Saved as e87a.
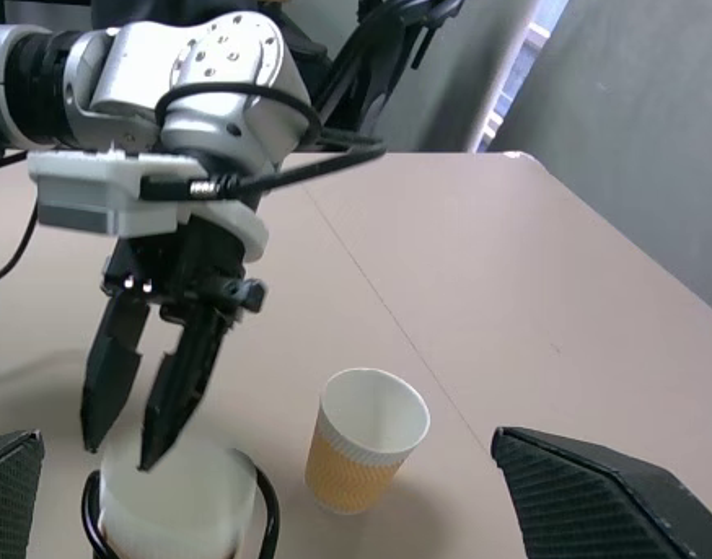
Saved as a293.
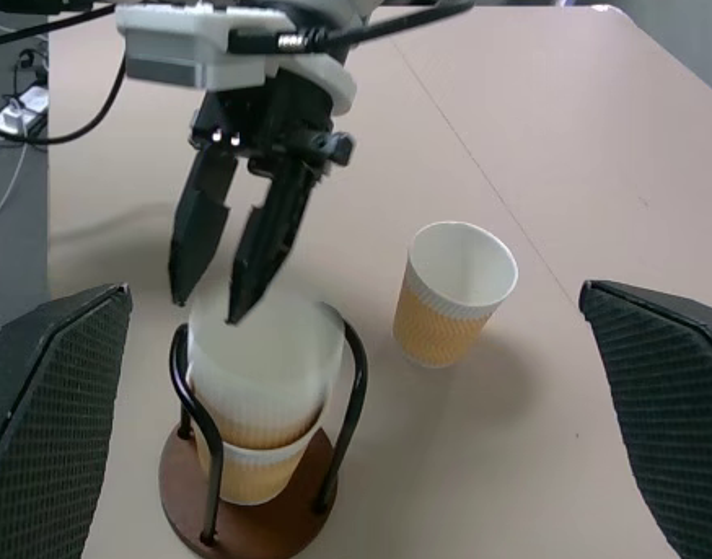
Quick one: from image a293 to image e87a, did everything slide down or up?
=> Down
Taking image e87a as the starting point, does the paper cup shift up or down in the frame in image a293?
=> Up
